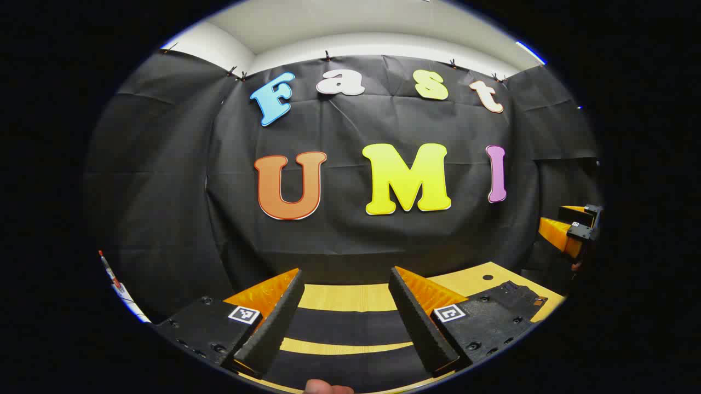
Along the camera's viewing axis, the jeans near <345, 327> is 0.35 meters out.
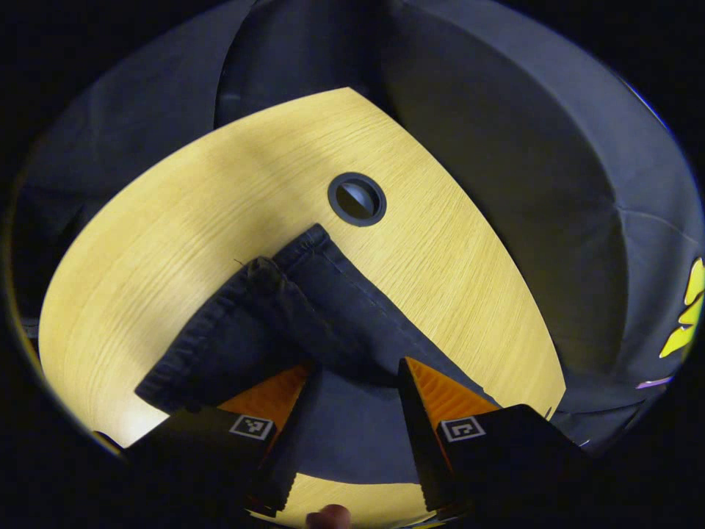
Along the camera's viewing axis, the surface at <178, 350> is 0.11 meters out.
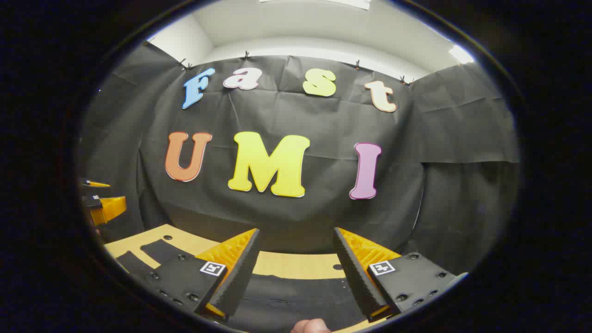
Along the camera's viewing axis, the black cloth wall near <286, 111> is 0.68 meters out.
